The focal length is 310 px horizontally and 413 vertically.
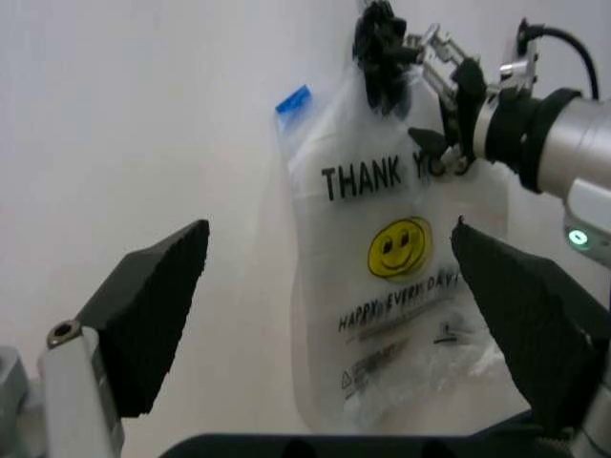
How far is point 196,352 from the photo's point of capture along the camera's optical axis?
436 millimetres

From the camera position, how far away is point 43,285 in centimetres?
37.9

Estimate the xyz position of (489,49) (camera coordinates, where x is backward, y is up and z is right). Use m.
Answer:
(-0.491, 0.217, 0.296)

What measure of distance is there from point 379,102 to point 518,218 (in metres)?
0.332

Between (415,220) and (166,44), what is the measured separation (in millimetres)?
378

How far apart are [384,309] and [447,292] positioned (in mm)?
119

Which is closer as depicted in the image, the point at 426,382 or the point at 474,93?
the point at 474,93

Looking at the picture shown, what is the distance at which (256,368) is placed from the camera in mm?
461

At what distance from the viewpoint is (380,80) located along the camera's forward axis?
0.409 meters

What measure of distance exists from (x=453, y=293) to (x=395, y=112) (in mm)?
231

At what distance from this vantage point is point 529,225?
0.558 m

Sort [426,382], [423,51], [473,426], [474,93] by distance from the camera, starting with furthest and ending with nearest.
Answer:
[473,426] → [426,382] → [423,51] → [474,93]

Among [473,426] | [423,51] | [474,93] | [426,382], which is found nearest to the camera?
[474,93]

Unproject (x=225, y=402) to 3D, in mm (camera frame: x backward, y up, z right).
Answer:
(-456, -191, -116)

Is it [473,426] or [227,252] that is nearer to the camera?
[227,252]

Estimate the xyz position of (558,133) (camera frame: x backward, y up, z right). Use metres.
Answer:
(-0.274, 0.065, 0.226)

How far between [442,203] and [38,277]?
1.787ft

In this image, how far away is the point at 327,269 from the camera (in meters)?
0.390

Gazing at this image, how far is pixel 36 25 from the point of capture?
34.4 centimetres

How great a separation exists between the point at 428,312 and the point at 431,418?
0.583ft

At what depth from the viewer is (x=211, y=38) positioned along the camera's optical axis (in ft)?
1.280

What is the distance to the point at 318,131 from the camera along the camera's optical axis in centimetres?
37.7
